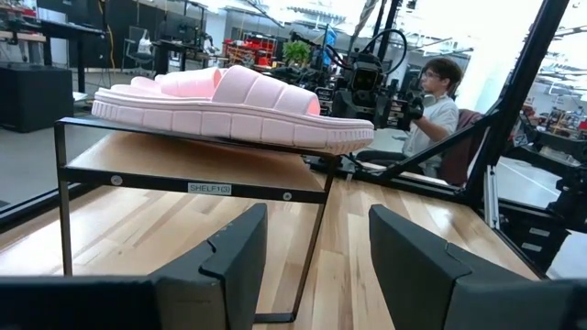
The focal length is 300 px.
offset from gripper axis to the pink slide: left: 0.06 m, up: 0.02 m
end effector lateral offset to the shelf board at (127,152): left: 0.15 m
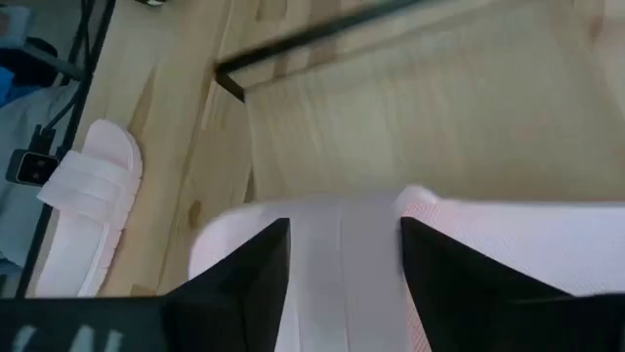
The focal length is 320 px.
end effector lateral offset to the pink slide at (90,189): left: 0.29 m
